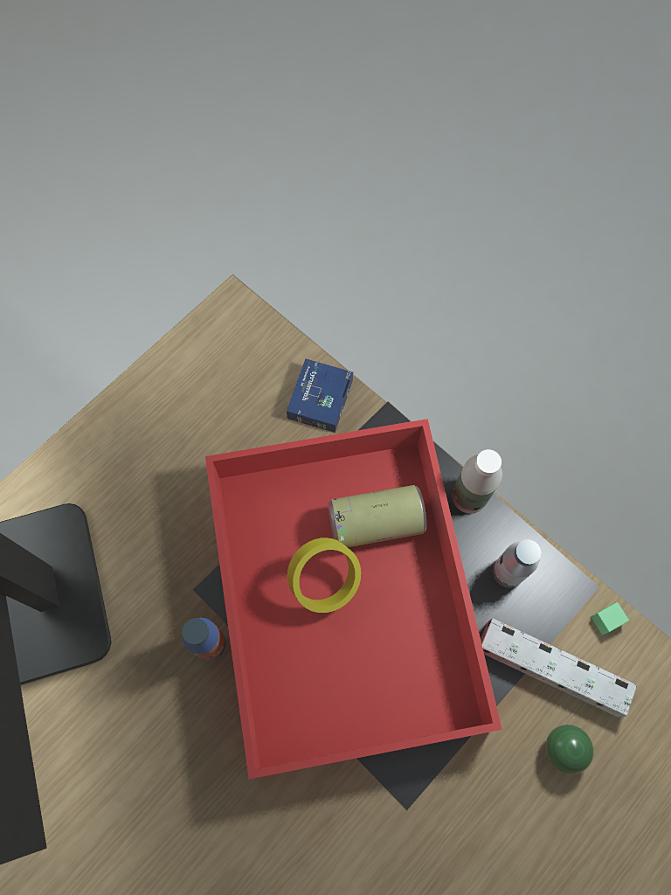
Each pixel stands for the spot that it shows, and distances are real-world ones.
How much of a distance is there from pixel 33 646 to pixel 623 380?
5.299 ft

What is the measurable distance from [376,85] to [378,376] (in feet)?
3.149

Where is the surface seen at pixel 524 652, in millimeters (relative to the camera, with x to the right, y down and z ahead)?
(238, 258, 1028)

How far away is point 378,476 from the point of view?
114.2 centimetres

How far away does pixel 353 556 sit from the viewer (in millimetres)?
1043

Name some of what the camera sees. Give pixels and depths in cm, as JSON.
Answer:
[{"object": "bottle", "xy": [516, 563], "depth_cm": 100.2}]

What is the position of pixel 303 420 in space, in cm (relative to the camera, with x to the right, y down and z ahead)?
(-4.5, -3.8, 116.2)

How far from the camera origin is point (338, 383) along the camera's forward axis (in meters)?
1.163

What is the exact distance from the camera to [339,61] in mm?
2481

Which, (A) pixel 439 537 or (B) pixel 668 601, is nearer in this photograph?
(A) pixel 439 537

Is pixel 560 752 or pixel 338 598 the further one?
pixel 338 598

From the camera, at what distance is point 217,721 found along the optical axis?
103.3 centimetres

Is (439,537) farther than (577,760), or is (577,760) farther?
(439,537)

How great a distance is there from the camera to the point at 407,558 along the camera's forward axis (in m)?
1.102

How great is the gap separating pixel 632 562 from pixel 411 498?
1101 millimetres

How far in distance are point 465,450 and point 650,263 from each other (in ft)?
2.516

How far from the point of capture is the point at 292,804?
1.000m

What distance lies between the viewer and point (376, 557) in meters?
1.103
